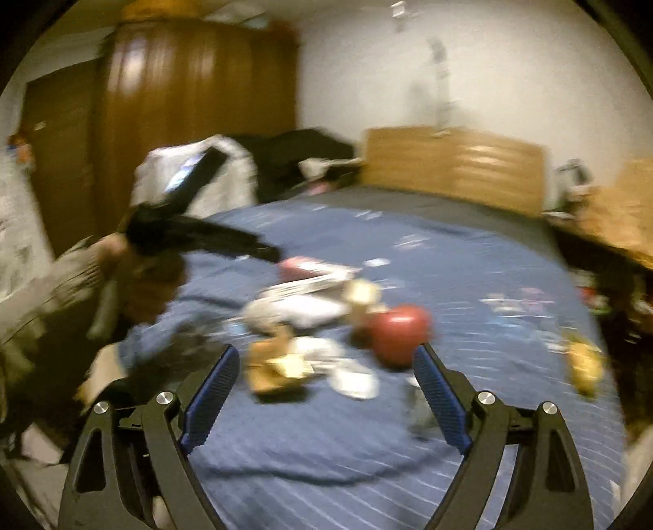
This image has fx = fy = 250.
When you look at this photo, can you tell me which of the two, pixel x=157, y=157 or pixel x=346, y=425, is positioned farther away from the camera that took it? pixel x=157, y=157
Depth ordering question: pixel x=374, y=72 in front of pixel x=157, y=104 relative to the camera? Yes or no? no
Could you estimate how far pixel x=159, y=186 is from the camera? 1.117 meters
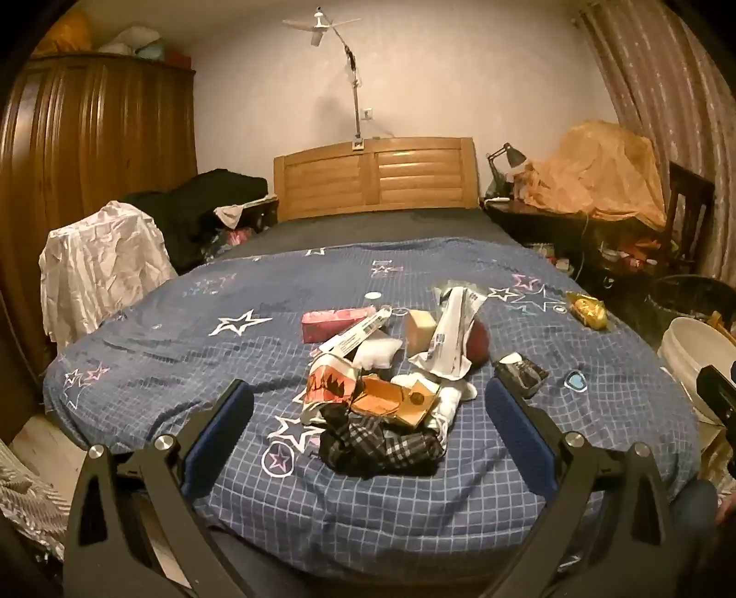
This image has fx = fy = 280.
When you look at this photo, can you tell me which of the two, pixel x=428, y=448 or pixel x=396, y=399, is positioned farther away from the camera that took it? pixel x=396, y=399
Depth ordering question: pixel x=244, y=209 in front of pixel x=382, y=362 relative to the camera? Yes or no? no
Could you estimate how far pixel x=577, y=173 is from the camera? 1.268 meters
